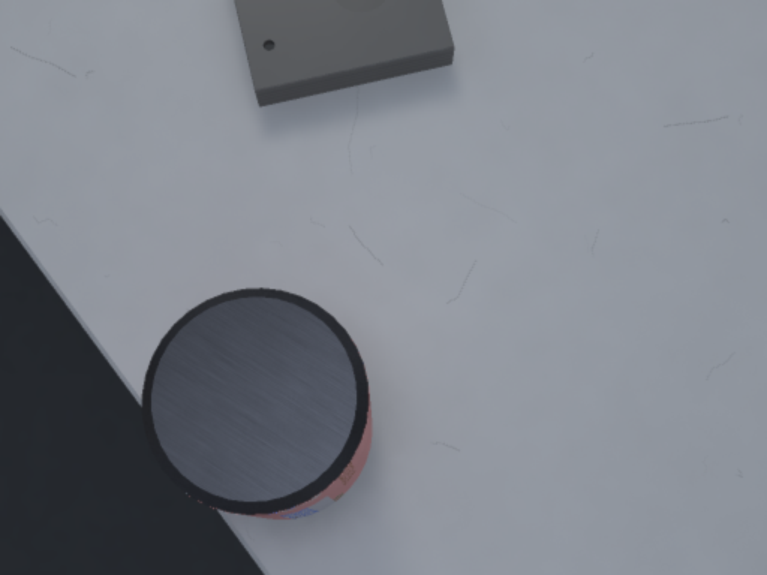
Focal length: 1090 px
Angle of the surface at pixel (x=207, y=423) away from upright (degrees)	90
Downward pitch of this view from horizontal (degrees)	77
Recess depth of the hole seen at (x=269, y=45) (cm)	0.4
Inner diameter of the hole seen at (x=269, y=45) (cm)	0.5
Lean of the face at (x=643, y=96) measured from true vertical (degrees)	90
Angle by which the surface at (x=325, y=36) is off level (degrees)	0
